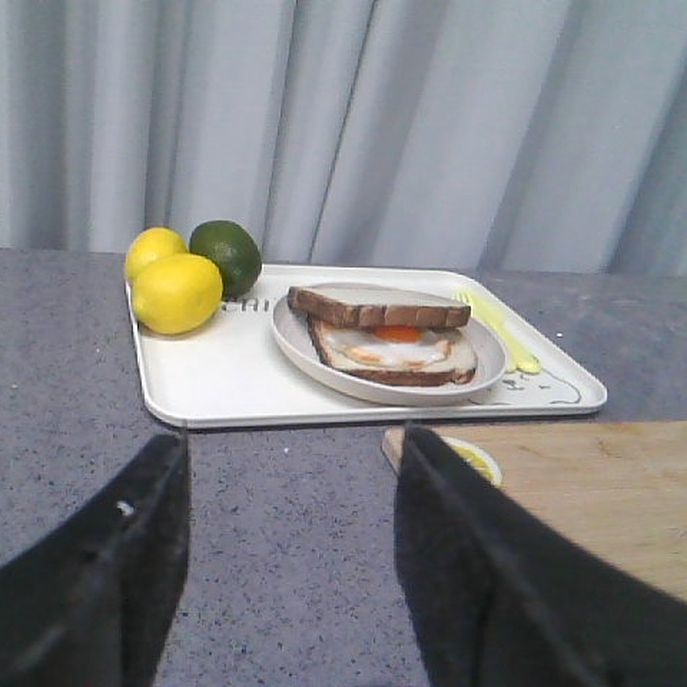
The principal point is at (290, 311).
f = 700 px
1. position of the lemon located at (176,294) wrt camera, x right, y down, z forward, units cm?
(-9.0, -1.4, 55.7)
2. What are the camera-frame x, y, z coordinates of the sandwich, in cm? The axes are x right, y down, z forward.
(7.6, 1.9, 57.3)
